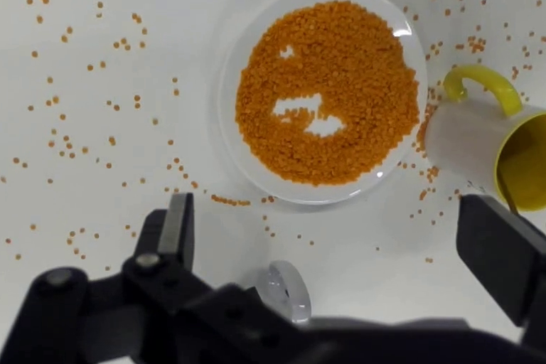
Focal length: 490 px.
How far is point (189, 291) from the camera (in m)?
0.103
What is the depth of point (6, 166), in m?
0.382
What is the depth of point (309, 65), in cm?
40.4
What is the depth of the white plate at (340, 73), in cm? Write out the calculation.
Actual span ~ 18.7 cm
Endpoints: (249, 180), (397, 8)
Span in pixels = sqrt((397 - 249)**2 + (180 - 8)**2) = 227 px
Distance from the camera = focal length * actual span / span in pixels = 490 * 18.7 / 227 = 40.4 cm
